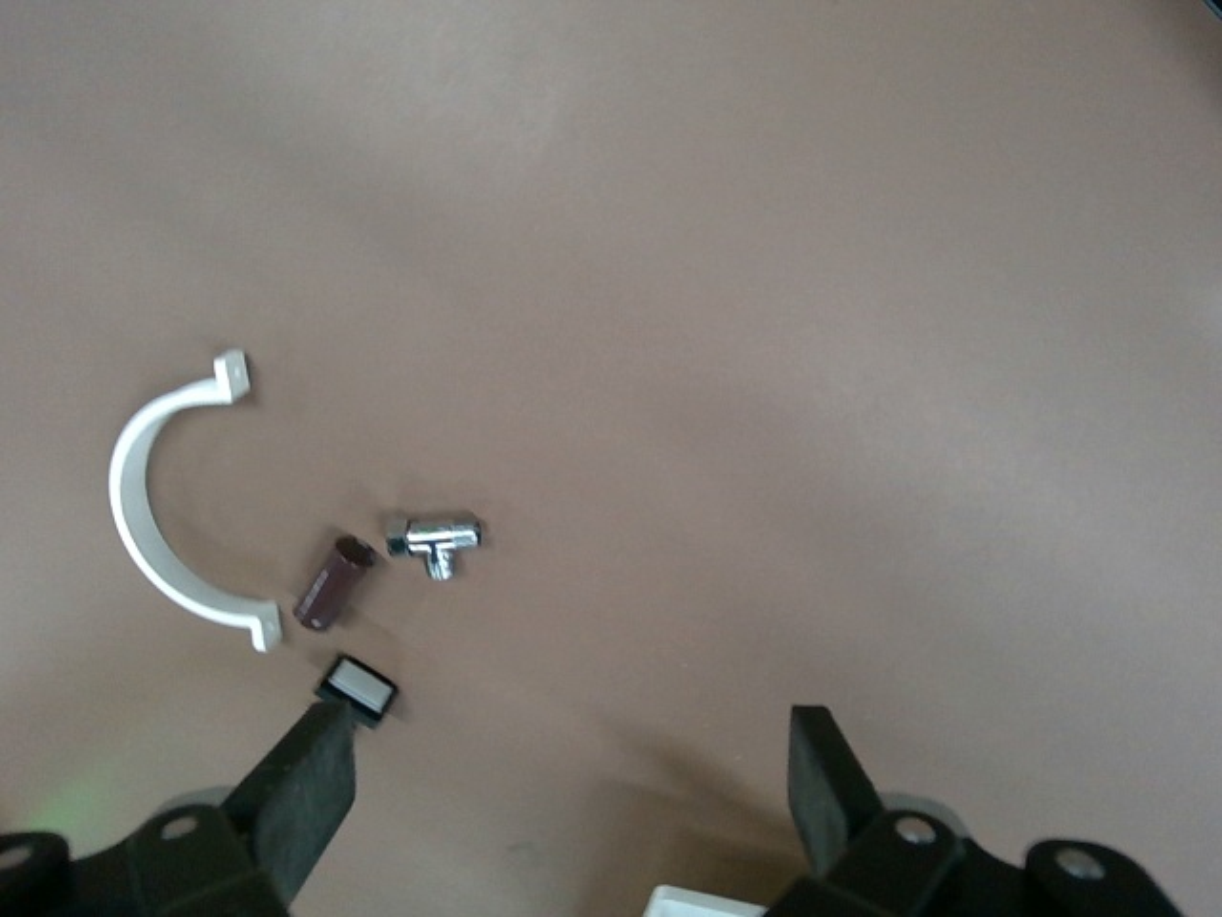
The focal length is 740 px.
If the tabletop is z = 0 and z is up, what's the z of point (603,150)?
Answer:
approx. 0.0 centimeters
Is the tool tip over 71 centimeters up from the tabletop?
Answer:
no
